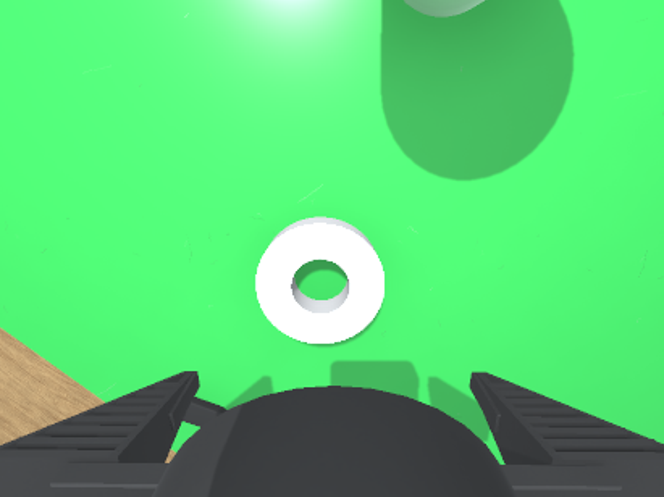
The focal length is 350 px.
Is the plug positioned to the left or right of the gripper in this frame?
Left

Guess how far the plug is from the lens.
23.3 centimeters

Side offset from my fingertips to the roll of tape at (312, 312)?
Left by 1.2 centimeters

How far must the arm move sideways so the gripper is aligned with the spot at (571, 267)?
Right by 14.1 centimeters

